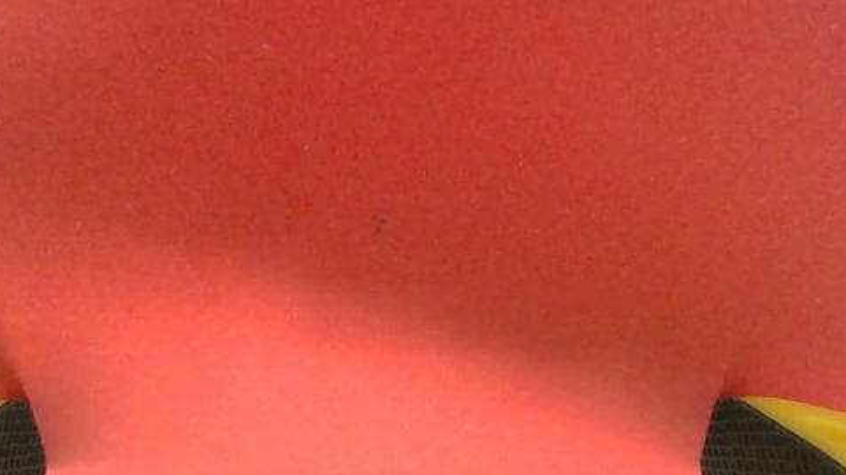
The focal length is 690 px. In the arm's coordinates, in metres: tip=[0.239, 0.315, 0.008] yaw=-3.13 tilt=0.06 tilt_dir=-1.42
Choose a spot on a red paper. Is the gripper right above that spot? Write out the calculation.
Red paper: pixel (370, 64)
Where the gripper would land: (372, 432)
Offset right in the image ≈ 0.001 m
Offset up in the image ≈ 0.051 m
Image right, in the arm's axes = (cos(yaw), sin(yaw)) = (cos(-3.13), sin(-3.13)) = (-1.000, -0.012)
Image up, in the arm's axes = (-sin(yaw), cos(yaw)) = (0.012, -1.000)
Move = offset right · image right + offset up · image up = 0.001 · (-1.000, -0.012) + 0.051 · (0.012, -1.000) = (0.000, -0.051) m
New position = tip + move = (0.239, 0.315) + (0.000, -0.051) = (0.239, 0.264) m
Length of the move = √(0.000² + (-0.051)²) = 0.051 m
Lined up (within 0.02 m)? 0.051 ≥ 0.02, so no
